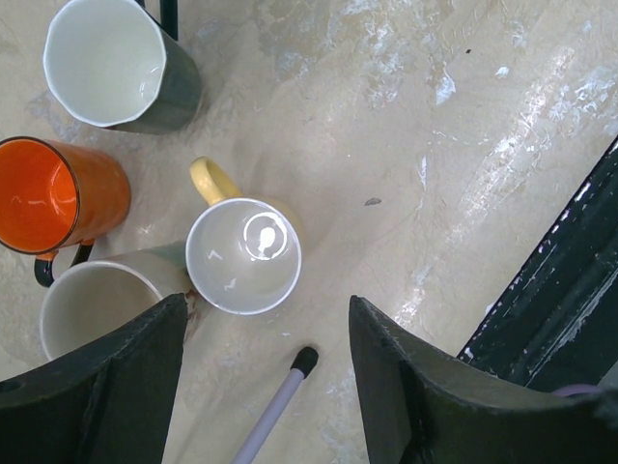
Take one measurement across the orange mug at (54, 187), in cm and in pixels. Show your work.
Physical span ≈ 10.2 cm
Endpoints: (0, 241), (94, 149)
Span in pixels = sqrt((94 - 0)^2 + (241 - 149)^2) = 132 px
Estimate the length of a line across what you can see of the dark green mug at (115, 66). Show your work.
Physical span ≈ 10.1 cm
Endpoints: (44, 66), (195, 66)
Span in pixels = 195 - 44 = 151 px
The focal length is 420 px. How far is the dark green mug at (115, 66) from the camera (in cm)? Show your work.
Depth = focal length * physical span / span in pixels = 420 * 10.1 / 151 = 28.1 cm
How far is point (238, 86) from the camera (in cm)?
36.6
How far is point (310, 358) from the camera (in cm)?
37.6
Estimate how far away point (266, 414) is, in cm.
33.9
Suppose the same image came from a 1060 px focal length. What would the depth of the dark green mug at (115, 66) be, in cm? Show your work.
Depth = focal length * physical span / span in pixels = 1060 * 10.1 / 151 = 70.9 cm
